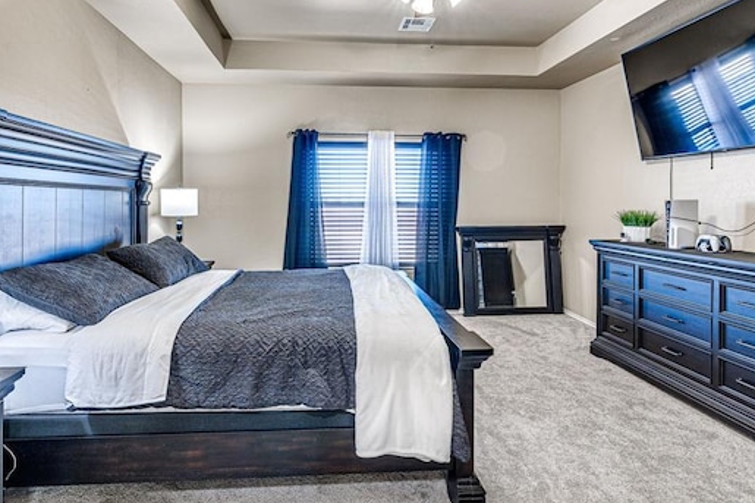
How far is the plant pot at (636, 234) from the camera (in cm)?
386.5
